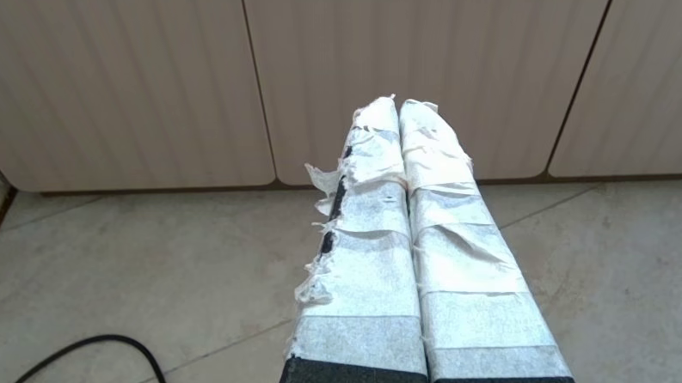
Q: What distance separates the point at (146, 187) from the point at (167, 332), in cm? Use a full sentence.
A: The point at (146, 187) and the point at (167, 332) are 24.0 cm apart.
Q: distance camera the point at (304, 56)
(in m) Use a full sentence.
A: The point at (304, 56) sits 0.694 m from the camera.
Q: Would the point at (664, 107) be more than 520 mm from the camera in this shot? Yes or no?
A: yes
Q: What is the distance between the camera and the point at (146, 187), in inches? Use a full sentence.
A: The distance from the camera to the point at (146, 187) is 35.9 in.
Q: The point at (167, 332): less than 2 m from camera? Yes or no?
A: yes
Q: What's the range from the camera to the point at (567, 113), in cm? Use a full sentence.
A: The point at (567, 113) appears at a camera distance of 78.8 cm.
